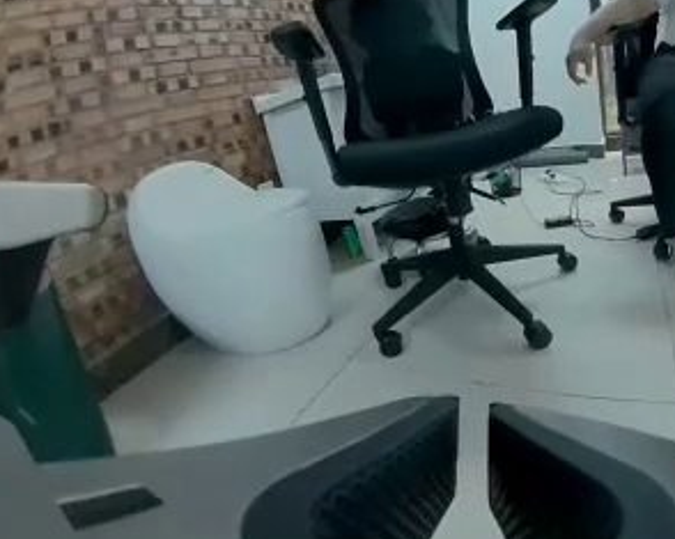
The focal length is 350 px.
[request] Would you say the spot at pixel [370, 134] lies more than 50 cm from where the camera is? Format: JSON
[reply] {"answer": true}
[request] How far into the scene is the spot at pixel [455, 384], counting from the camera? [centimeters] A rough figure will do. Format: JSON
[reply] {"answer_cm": 74}
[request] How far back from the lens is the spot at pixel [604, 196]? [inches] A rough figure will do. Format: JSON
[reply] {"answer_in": 53}
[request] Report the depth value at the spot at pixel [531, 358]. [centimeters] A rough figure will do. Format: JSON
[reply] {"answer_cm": 70}
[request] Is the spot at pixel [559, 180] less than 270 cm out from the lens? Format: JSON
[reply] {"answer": true}
